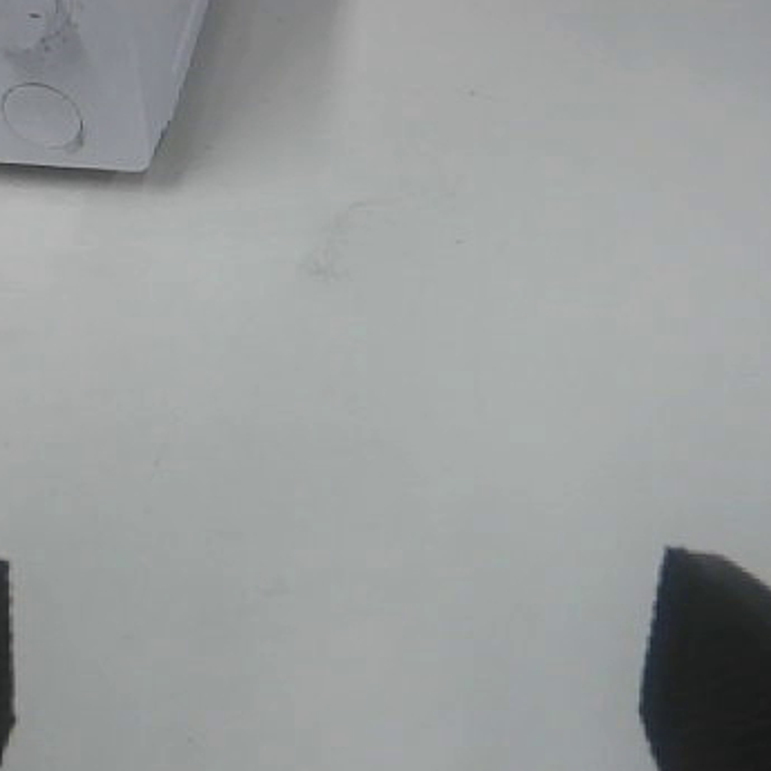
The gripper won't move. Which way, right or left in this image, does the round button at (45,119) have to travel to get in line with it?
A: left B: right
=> B: right
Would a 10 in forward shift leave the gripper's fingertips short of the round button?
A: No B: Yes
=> B: Yes
